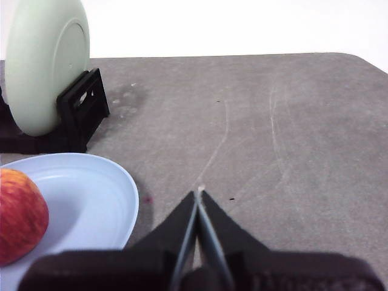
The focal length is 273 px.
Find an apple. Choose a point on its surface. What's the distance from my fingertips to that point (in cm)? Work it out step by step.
Where the fingertips would meet: at (198, 197), depth ≈ 13.4 cm
Apple: at (18, 215), depth ≈ 20.4 cm
Forward = object depth - fingertip depth = 20.4 - 13.4 = 7.0 cm
Right of the fingertips ≈ -13.4 cm
Down from the fingertips ≈ 2.7 cm
Straight-line distance = √(forward² + right² + down²) = √(7.0² + (-13.4)² + 2.7²) = 15.4 cm
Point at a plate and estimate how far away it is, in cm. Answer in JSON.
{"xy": [91, 200], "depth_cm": 28.9}
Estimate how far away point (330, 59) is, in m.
0.665
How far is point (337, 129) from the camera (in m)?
0.397
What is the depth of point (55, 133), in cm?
34.8
